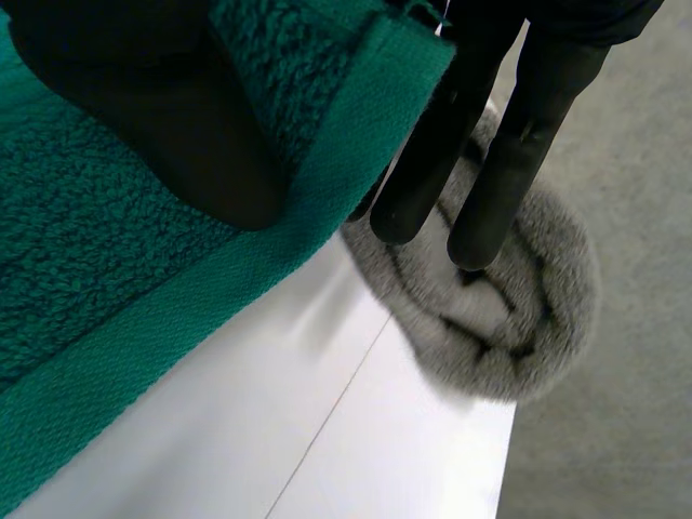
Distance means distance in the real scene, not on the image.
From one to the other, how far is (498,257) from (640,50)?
422mm

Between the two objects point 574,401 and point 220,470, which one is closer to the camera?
point 220,470

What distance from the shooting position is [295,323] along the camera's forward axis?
7.34 inches

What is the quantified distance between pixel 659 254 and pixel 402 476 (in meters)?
0.566

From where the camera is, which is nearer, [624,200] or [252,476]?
[252,476]

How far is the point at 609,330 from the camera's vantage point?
0.666 metres

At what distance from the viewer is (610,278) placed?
625 millimetres

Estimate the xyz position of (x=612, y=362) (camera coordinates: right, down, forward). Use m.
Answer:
(0.442, 0.175, 0.691)

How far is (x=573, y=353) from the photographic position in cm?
20.1

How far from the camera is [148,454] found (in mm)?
128

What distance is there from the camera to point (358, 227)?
8.77 inches

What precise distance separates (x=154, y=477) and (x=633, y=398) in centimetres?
81.2

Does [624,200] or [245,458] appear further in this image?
[624,200]

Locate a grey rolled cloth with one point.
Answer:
[508, 313]

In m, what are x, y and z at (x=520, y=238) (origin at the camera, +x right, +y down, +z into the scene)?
(0.098, -0.010, 0.233)

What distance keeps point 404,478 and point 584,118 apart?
523mm

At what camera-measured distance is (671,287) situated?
0.592 meters

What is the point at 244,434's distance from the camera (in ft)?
0.499
